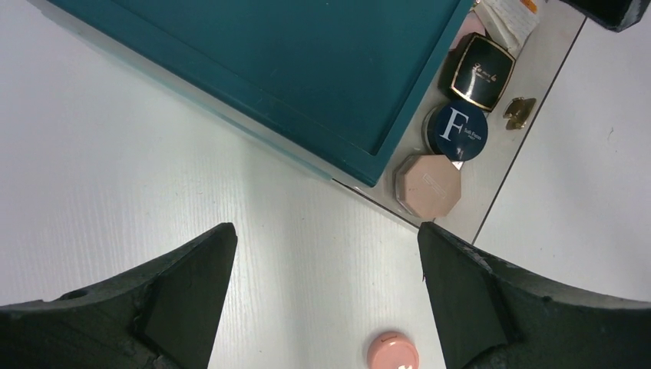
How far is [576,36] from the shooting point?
397 millimetres

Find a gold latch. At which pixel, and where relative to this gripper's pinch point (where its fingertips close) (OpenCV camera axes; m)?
[520, 110], offset (0.193, -0.094, 0.183)

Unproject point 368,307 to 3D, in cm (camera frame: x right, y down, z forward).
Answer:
(4.1, 13.2, 35.9)

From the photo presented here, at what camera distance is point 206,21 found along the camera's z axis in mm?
168

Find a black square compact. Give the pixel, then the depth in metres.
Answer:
[482, 71], 0.343 metres

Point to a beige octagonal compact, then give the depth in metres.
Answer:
[428, 184], 0.333 metres

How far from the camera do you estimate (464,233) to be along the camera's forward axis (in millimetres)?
378

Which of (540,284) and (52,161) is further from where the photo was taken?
(52,161)

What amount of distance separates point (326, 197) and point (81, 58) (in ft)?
0.856

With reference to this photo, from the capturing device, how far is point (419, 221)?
365mm

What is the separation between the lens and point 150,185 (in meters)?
0.314

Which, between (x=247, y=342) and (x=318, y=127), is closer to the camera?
(x=318, y=127)

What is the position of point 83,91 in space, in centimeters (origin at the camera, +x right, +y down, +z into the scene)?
(-22.6, -8.6, 30.0)

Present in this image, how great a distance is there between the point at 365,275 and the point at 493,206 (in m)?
0.170

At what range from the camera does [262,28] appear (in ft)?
0.567

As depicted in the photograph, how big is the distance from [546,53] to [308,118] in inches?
14.27

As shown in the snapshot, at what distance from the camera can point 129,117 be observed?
30.8 centimetres

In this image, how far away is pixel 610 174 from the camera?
41.3cm

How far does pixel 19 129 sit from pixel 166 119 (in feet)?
0.404

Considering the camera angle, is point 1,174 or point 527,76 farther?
point 527,76
